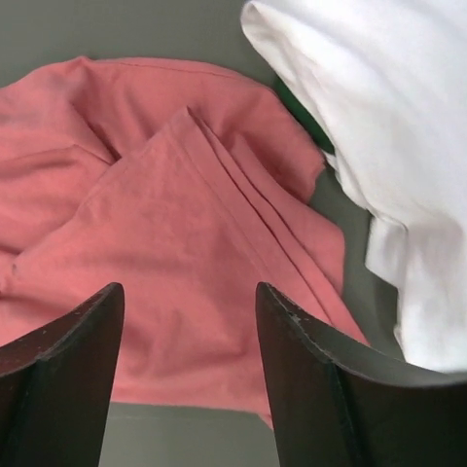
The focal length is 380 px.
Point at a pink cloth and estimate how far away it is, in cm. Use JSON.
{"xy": [158, 177], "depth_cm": 25.2}
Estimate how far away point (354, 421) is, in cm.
5.8
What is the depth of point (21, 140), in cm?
25.8
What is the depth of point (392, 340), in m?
0.218
